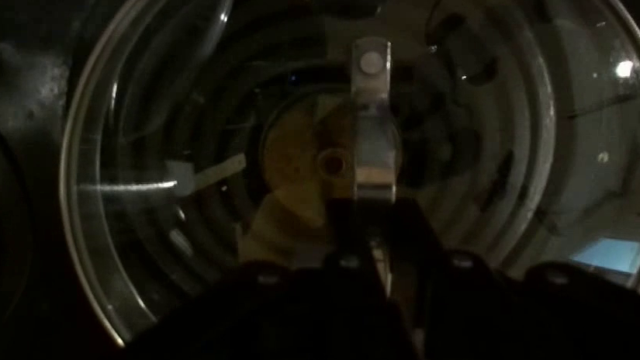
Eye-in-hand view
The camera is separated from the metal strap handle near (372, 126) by 16.9 cm.
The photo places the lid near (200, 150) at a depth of 23.9 cm.
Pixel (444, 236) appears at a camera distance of 26.0 cm.
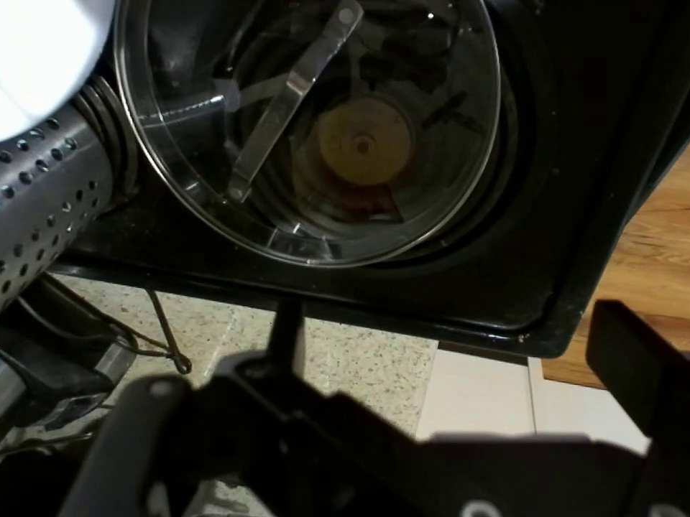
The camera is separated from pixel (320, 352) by 55.6 cm.
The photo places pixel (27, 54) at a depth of 22.1 cm.
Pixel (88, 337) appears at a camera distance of 52.7 cm.
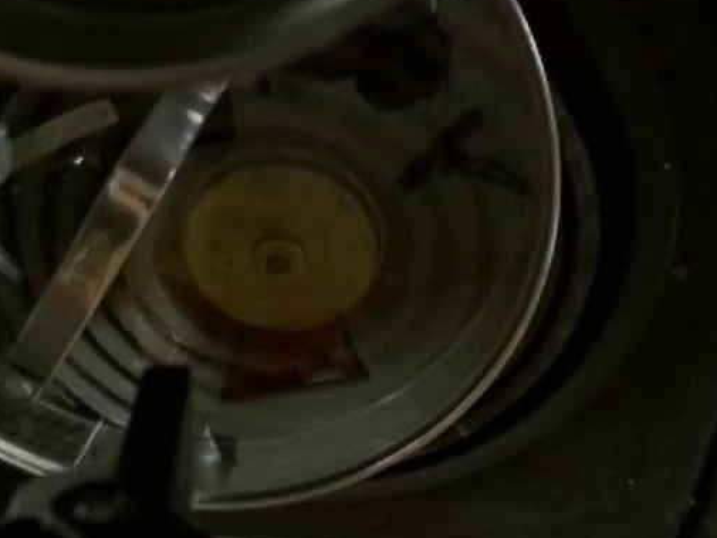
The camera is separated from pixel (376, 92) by 28.6 cm.
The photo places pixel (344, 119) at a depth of 29.2 cm.
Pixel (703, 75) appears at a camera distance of 29.3 cm.
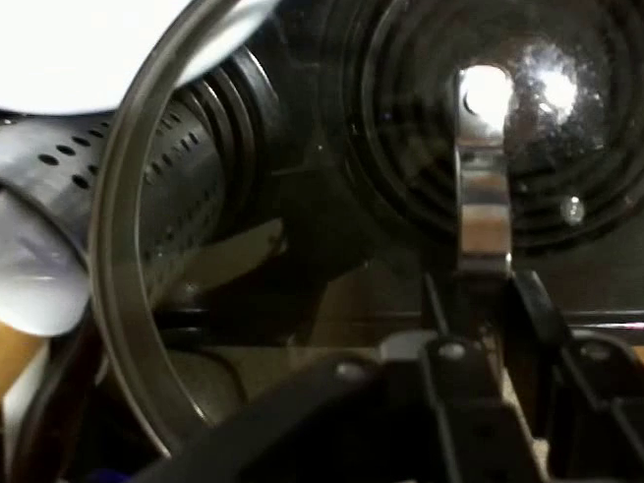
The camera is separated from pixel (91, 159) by 31.1 cm.
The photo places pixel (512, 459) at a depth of 9.1 cm.
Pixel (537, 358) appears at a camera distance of 14.0 cm.
